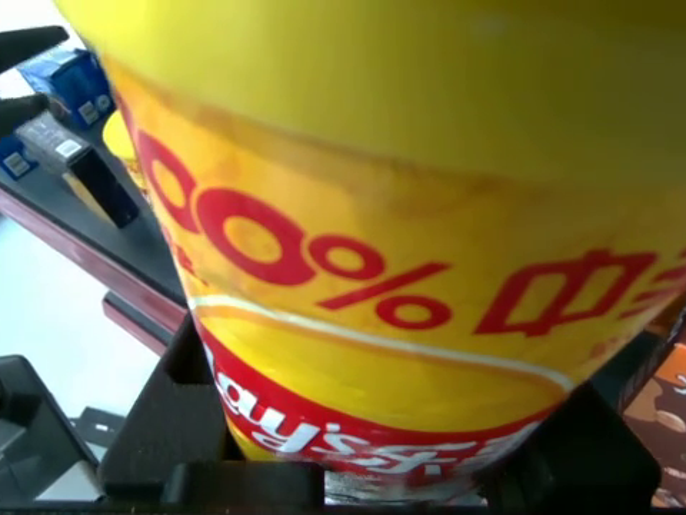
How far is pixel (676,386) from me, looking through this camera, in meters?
Roughly 0.188 meters
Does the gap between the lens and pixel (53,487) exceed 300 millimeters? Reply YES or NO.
YES
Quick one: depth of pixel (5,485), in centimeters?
Roughly 43.4 centimeters
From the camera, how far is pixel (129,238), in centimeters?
Roughly 46.9 centimeters
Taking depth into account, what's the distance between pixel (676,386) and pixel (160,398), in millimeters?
Roughly 196 millimeters
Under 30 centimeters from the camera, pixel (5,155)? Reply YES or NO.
NO
